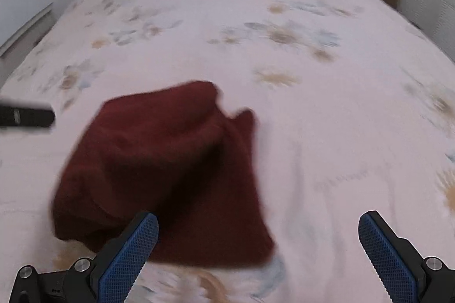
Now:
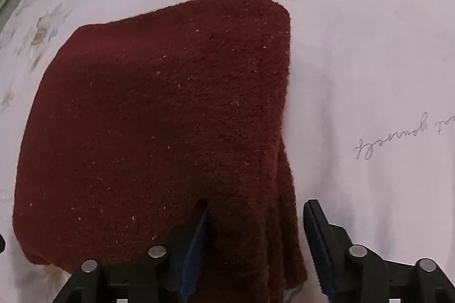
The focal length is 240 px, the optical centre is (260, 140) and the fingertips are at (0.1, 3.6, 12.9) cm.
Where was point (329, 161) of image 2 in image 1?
[298, 196]
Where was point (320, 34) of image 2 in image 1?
[296, 116]
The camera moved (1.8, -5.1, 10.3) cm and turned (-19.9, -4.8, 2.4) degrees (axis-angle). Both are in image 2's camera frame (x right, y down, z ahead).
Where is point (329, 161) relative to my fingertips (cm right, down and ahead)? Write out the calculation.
Match in image 1: (298, 196)
Lens distortion: small
Without the rotation = (298, 196) rotated by (19.9, 4.8, -2.4) degrees = (319, 110)
Shift in y = 110 - 161 = -51 px
Pixels from centre = 110 - 140 = -30 px
Depth = (focal length · move down - pixels from centre · move ahead) / shift = (240 · (-5.1) - (-30) · 10.3) / (-51) = (-1224 - (-309)) / (-51) = -915 / (-51) = 17.9 cm
Right of the camera = (x - centre x) · depth / focal length = (329 - 260) · 17.9 / 240 = 5.1 cm
Down from the camera = (y - centre y) · depth / focal length = (161 - 140) · 17.9 / 240 = 1.6 cm
Offset = (right, down, depth) - fingertips = (5.1, 1.6, 17.9) - (0.1, 3.6, 12.9) = (5.0, -2.0, 5.0) cm
Between the fingers? no
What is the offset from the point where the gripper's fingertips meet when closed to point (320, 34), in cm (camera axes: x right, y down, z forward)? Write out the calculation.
Match in image 1: (296, 116)
Lens distortion: too large to triangulate
Depth ≈ 21.0 cm
Right of the camera ≈ 5.8 cm
Down from the camera ≈ -10.2 cm
Offset = (right, down, depth) - fingertips = (5.8, -10.2, 21.0) - (0.1, 3.6, 12.9) = (5.7, -13.8, 8.1) cm
Between the fingers? no
